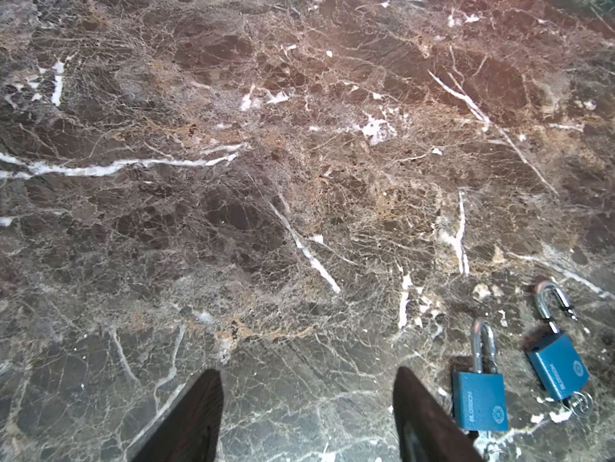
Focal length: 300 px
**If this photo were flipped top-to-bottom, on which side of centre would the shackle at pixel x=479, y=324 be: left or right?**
right

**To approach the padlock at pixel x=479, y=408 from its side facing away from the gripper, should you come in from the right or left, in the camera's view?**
right

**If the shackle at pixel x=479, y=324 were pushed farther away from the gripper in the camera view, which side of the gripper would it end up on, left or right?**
right

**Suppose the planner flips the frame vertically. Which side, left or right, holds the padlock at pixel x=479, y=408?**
right

